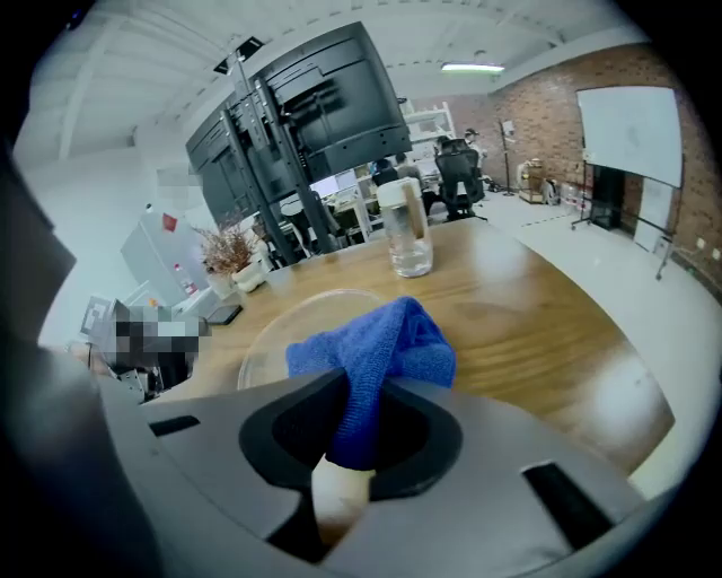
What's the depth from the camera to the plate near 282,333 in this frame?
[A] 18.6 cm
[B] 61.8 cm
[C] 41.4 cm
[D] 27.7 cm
[D] 27.7 cm
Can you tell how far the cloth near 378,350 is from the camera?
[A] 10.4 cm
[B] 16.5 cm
[A] 10.4 cm
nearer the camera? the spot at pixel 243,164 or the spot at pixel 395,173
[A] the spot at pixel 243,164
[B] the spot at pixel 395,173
[A] the spot at pixel 243,164
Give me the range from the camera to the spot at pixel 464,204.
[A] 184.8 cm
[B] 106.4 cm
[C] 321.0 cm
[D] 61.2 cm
[A] 184.8 cm
